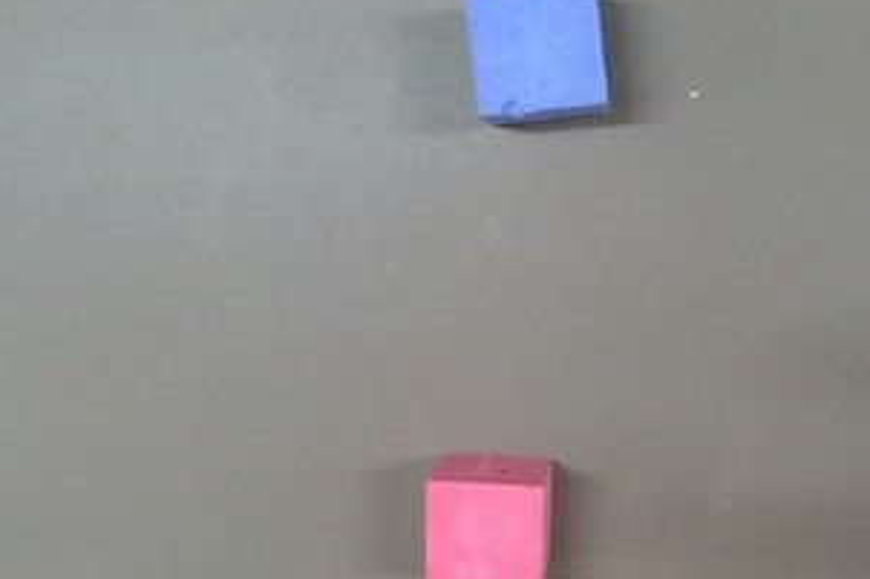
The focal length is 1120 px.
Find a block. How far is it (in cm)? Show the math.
Location: (537, 33)
Edge pixels: (474, 57), (603, 43)
Span in pixels = √((603 - 474)² + (57 - 43)²) = 130 px
Real span ≈ 6.0 cm
Depth = focal length · real span / span in pixels = 1120 · 6.0 / 130 = 51.7 cm
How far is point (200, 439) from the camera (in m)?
0.62
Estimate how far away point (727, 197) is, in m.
0.58
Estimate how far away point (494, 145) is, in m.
0.58
